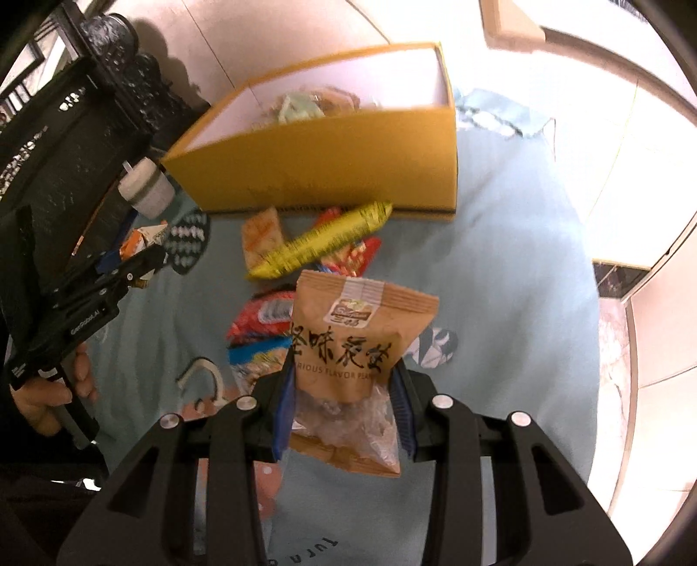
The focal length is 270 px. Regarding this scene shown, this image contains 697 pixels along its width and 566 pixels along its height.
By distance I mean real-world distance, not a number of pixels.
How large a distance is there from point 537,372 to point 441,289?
0.338 ft

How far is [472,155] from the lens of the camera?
0.27 m

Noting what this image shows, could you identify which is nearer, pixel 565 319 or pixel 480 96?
pixel 565 319

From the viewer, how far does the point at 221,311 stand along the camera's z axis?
26.2 cm

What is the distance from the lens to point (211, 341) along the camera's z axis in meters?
0.25

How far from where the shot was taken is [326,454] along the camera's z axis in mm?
117

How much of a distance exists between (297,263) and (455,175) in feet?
0.47

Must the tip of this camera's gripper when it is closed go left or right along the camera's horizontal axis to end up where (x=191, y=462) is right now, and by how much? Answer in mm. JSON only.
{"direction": "left", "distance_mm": 47}

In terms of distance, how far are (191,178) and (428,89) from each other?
33.6 cm

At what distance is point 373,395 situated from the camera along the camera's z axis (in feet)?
0.36

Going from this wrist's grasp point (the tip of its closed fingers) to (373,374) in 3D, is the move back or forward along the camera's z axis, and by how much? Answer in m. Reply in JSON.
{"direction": "back", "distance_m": 0.026}

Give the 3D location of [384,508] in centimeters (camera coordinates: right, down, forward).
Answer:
(2.7, 15.8, 13.9)

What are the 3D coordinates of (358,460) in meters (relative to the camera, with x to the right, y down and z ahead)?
(0.007, 0.088, 0.114)

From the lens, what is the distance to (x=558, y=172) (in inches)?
8.82

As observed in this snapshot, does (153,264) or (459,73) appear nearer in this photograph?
(153,264)

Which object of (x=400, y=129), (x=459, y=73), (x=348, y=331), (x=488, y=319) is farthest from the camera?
(x=459, y=73)

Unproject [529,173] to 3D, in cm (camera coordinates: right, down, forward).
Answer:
(20.8, -12.7, 23.2)

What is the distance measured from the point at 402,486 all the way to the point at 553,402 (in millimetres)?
123

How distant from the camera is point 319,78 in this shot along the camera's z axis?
0.32 metres

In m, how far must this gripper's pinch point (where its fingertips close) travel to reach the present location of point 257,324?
0.10

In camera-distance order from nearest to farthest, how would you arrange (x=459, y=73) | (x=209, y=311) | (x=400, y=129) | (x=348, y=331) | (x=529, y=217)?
(x=348, y=331) < (x=400, y=129) < (x=529, y=217) < (x=209, y=311) < (x=459, y=73)

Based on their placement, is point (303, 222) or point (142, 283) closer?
point (142, 283)

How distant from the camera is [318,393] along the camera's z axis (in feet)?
0.35

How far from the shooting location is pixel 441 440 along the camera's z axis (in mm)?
63

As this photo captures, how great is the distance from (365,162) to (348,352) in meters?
0.15

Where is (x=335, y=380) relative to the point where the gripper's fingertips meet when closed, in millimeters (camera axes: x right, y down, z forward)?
(-5, 2, -25)

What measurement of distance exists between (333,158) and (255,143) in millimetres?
70
